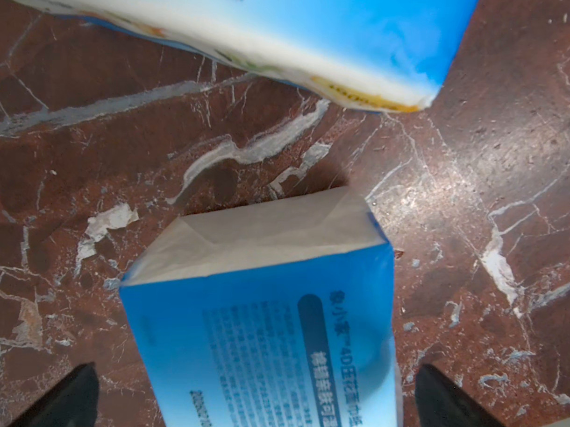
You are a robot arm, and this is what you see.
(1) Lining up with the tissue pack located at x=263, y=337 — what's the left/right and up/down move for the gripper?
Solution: Right by 0.1 cm and up by 0.8 cm
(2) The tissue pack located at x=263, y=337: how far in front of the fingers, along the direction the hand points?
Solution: 0.8 cm
